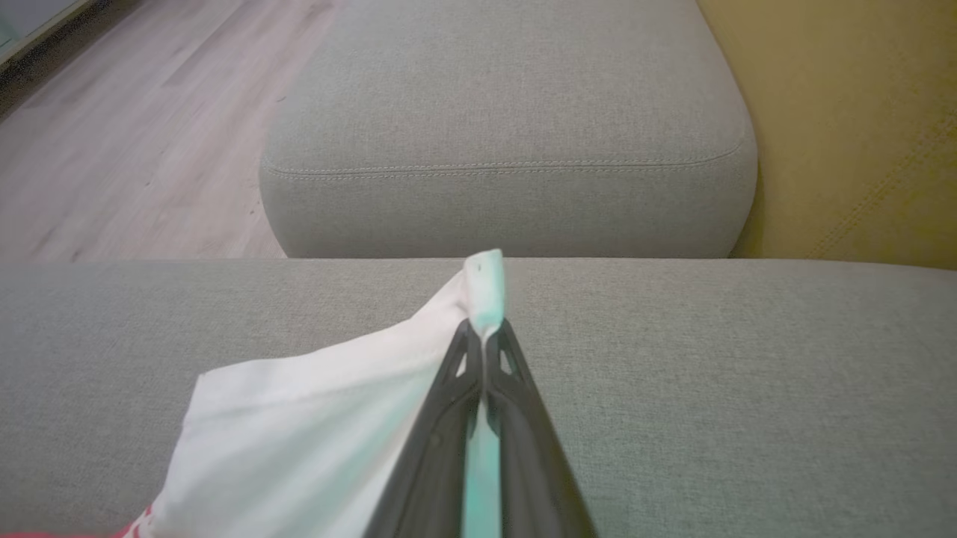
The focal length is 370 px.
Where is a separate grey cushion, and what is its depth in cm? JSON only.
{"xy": [508, 112], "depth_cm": 37.2}
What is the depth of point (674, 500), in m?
0.160
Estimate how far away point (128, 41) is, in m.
1.717
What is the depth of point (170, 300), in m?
0.274
